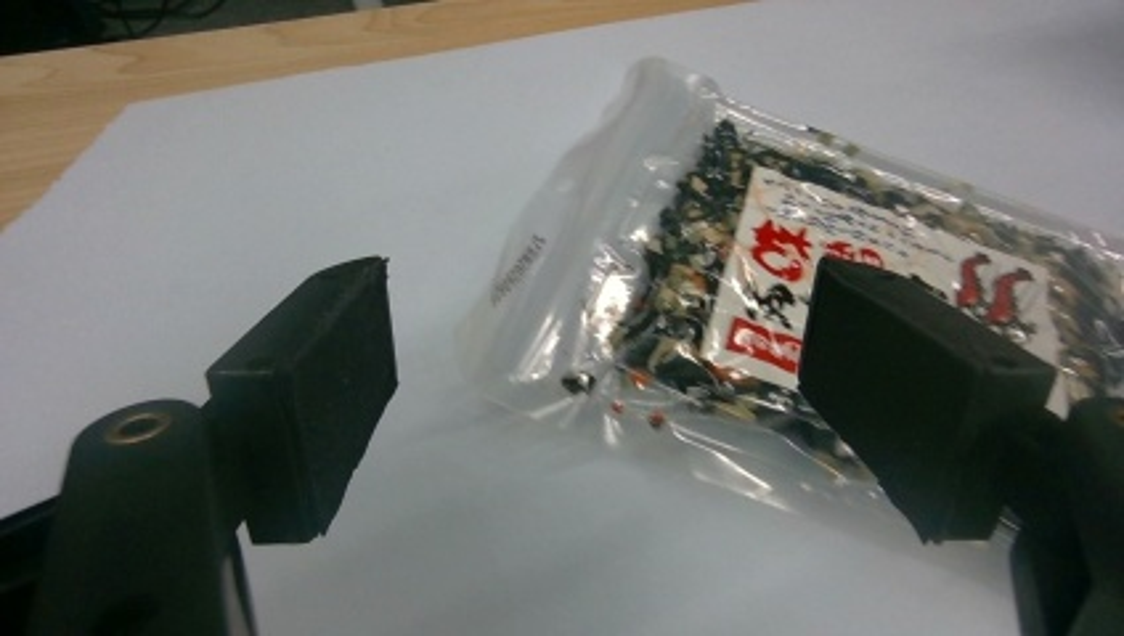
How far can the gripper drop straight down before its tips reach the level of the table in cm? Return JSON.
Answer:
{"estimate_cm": 8.4}
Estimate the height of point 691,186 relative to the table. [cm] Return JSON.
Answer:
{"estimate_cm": 1.5}
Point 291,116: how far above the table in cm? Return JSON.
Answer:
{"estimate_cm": 0.0}
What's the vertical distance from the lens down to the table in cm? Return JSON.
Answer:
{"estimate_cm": 17.1}
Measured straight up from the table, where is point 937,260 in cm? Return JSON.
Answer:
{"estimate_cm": 1.6}
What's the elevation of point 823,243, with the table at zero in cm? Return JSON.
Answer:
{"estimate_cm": 1.6}
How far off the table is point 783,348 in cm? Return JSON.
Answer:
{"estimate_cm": 1.7}
